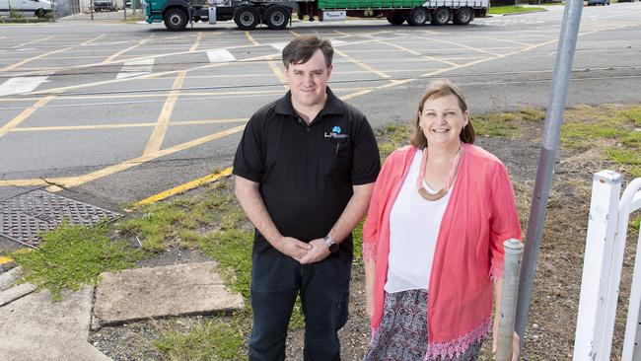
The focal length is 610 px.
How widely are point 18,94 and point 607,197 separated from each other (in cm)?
1117

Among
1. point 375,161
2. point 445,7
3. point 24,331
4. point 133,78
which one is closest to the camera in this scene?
point 375,161

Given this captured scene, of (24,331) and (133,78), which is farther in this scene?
(133,78)

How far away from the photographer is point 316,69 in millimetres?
2682

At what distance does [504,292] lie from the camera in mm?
2020

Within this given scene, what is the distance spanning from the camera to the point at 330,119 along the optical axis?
2754mm

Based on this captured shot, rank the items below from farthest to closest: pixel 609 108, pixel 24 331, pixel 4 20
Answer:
pixel 4 20 > pixel 609 108 > pixel 24 331

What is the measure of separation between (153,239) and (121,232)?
1.21ft

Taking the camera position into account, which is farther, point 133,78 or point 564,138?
point 133,78

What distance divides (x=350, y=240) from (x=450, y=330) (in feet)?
2.46

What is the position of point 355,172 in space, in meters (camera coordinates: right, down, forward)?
(0.16, -0.04, 2.81)

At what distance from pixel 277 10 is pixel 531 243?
77.0 ft

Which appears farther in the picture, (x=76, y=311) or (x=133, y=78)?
(x=133, y=78)

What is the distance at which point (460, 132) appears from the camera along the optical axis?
2434mm

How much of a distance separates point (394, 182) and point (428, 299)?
0.48 metres

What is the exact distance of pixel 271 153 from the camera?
9.05 ft

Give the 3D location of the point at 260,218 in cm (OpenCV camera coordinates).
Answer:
(-28, 18, 284)

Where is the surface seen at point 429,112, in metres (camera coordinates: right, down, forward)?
(0.44, -0.27, 2.45)

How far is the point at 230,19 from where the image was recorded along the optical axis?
24625 millimetres

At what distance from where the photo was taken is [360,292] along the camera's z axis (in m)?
4.10

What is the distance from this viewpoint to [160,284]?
4.09 meters

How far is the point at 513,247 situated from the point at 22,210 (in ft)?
15.7

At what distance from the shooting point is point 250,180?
285 centimetres
